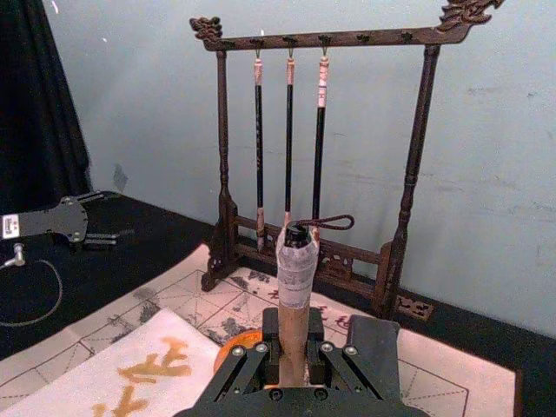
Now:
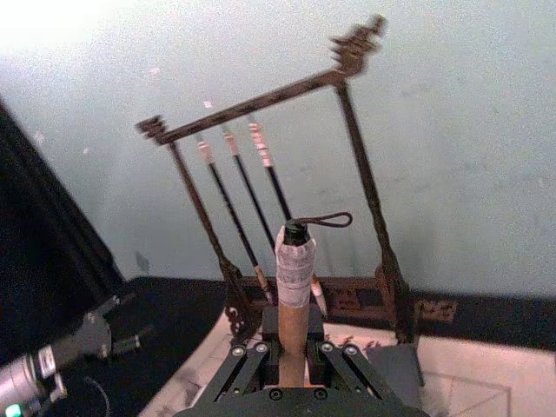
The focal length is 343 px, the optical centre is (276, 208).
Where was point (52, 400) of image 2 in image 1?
[7, 264]
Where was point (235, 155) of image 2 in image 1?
[290, 85]
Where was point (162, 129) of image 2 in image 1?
[217, 34]
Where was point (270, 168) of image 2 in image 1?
[322, 110]
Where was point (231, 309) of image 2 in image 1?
[214, 245]
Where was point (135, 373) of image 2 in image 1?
[89, 277]
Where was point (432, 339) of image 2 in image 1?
[404, 330]
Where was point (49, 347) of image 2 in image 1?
[15, 216]
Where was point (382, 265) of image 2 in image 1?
[392, 242]
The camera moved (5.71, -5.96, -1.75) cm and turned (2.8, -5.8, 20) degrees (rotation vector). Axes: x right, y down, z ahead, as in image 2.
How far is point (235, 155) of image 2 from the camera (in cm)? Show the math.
Match in image 1: (290, 85)
Lens distortion: small
With the camera's turn undone = (290, 85) rotated by (-2.8, 5.8, -20) degrees = (284, 100)
Shift in y = 100 - 155 = -55 px
Pixels from centre = 100 - 208 = -108 px
Depth = (focal length * move down - pixels from centre * move ahead) / shift = (343 * (-5.96) - (-108) * (-1.75)) / (-55) = (-2044.28 - 189) / (-55) = -2233.28 / (-55) = 40.6 cm
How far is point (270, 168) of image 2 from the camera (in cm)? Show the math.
Match in image 1: (322, 110)
Lens distortion: small
With the camera's turn undone = (322, 110) rotated by (-2.8, 5.8, -20) degrees = (323, 111)
Shift in y = 111 - 168 = -57 px
Pixels from centre = 111 - 208 = -97 px
Depth = (focal length * move down - pixels from centre * move ahead) / shift = (343 * (-5.96) - (-97) * (-1.75)) / (-57) = (-2044.28 - 169.75) / (-57) = -2214.03 / (-57) = 38.8 cm
